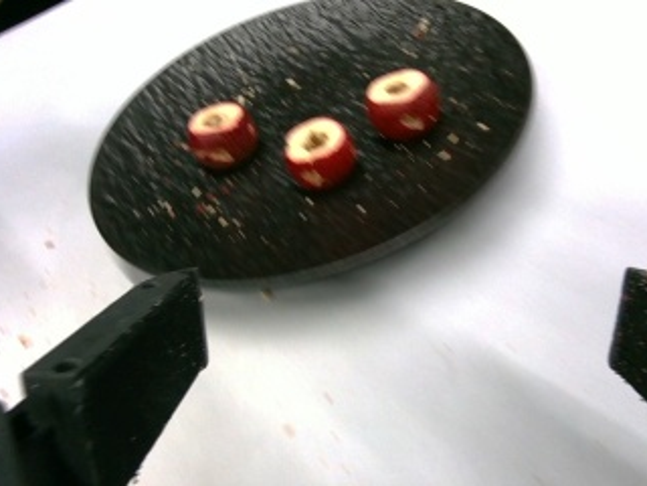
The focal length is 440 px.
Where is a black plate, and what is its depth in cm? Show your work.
Pixel: (233, 223)
Endpoints: (97, 226), (523, 55)
Span in the image = sqrt((523 - 97)^2 + (226 - 55)^2) = 459 px
Real span ≈ 19.5 cm
Depth = focal length * real span / span in the image = 440 * 19.5 / 459 = 18.7 cm
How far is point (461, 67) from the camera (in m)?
0.205
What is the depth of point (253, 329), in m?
0.163
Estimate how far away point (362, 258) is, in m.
0.144
